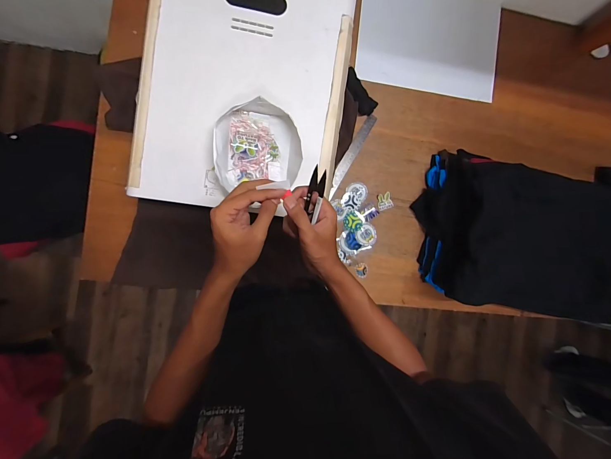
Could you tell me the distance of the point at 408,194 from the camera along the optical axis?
0.78m

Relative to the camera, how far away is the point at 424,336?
1644 mm

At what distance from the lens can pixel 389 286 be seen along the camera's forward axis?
30.86 inches

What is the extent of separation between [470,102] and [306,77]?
52.6 centimetres

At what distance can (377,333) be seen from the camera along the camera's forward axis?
429mm

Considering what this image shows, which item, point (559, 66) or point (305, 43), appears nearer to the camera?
point (305, 43)

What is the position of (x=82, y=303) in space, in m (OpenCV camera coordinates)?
(-1.104, 0.368, 1.373)

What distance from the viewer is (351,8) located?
0.58 m

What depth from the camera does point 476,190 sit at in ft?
2.09

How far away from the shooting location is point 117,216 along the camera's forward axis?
712mm

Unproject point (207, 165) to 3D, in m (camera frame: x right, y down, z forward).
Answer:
(-0.203, -0.134, 0.577)

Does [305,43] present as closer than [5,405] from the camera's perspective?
Yes

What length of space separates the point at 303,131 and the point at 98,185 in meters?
0.52

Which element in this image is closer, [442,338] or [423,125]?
[423,125]

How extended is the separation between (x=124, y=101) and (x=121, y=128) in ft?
0.23

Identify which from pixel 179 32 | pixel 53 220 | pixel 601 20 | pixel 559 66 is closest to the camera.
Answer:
pixel 179 32

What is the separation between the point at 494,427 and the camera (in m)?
0.30

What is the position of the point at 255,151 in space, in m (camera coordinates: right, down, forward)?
(-0.100, -0.155, 0.554)

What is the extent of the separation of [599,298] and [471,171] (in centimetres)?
55.2

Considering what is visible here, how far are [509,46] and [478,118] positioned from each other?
373 millimetres

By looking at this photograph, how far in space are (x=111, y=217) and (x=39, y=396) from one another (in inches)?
41.85

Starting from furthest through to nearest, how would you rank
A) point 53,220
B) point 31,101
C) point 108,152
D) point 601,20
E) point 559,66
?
point 31,101 > point 53,220 > point 559,66 > point 601,20 > point 108,152

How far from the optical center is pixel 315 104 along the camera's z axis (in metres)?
0.58
